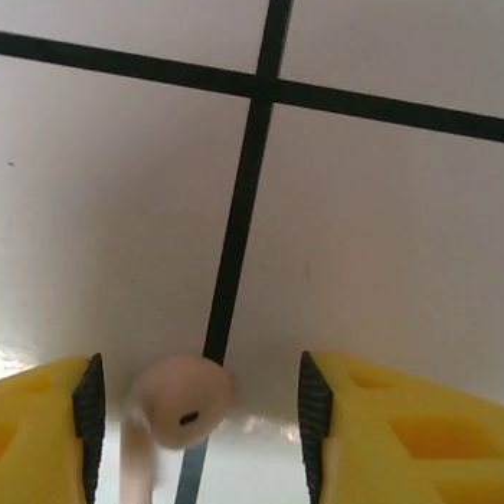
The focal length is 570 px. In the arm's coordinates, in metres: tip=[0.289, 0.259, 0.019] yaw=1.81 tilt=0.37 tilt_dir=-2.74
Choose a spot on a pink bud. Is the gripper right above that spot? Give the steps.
Pink bud: pixel (177, 402)
Where the gripper would land: (202, 367)
Offset right in the picture ≈ -0.005 m
Offset up in the picture ≈ -0.006 m
Picture right, in the arm's axes = (cos(yaw), sin(yaw)) = (cos(1.81), sin(1.81)) = (-0.237, 0.972)
Picture up, in the arm's axes = (-sin(yaw), cos(yaw)) = (-0.972, -0.237)
Move = offset right × picture right + offset up × picture up = -0.005 × (-0.237, 0.972) + (-0.006) × (-0.972, -0.237) = (0.007, -0.003) m
Target = tip + move = (0.289, 0.259) + (0.007, -0.003) = (0.296, 0.256) m
Distance to move = √(0.007² + (-0.003)²) = 0.008 m
Lined up (within 0.02 m)? 0.008 < 0.02, so yes
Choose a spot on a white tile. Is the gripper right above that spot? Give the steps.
White tile: pixel (16, 182)
Where the gripper would land: (202, 367)
Offset right in the picture ≈ -0.032 m
Offset up in the picture ≈ 0.033 m
Picture right, in the arm's axes = (cos(yaw), sin(yaw)) = (cos(1.81), sin(1.81)) = (-0.237, 0.972)
Picture up, in the arm's axes = (-sin(yaw), cos(yaw)) = (-0.972, -0.237)
Move = offset right × picture right + offset up × picture up = -0.032 × (-0.237, 0.972) + 0.033 × (-0.972, -0.237) = (-0.024, -0.039) m
Target = tip + move = (0.289, 0.259) + (-0.024, -0.039) = (0.265, 0.220) m
Distance to move = √((-0.024)² + (-0.039)²) = 0.046 m
Lined up (within 0.02 m)? 0.046 ≥ 0.02, so no
